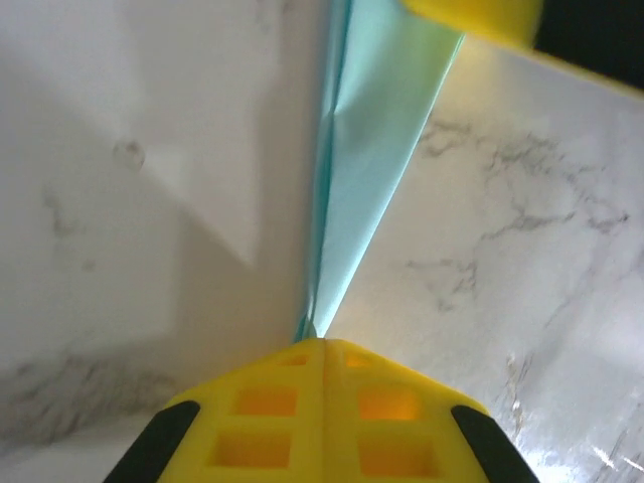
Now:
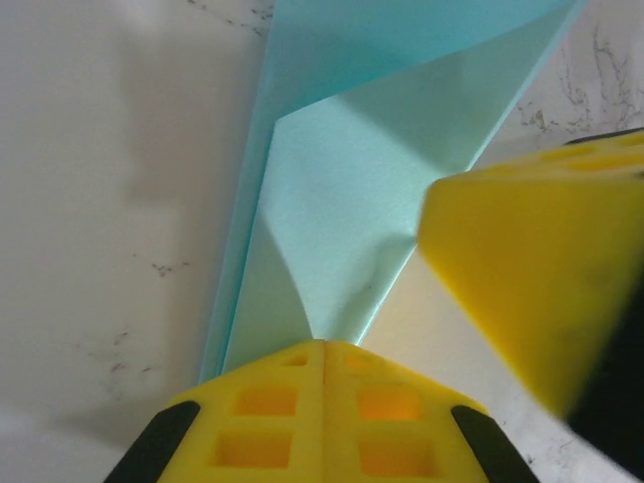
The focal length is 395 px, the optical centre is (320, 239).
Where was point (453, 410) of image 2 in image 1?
on the gripper
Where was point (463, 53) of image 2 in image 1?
out of view
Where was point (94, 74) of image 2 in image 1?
out of view
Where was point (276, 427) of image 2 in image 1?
on the gripper
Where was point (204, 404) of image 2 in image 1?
on the gripper
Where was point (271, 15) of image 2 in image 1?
out of view
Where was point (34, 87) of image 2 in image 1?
out of view
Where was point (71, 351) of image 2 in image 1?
out of view
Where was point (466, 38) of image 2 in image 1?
out of view
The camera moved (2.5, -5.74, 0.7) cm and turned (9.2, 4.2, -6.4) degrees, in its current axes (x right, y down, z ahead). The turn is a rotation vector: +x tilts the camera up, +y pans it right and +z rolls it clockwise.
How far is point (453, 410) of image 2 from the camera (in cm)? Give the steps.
Match in image 1: it moves with the camera, so can't triangulate
Depth by eye: about 6.2 cm
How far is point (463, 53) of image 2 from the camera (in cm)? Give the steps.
Match in image 1: out of view, so can't triangulate
Depth by eye: about 10.8 cm
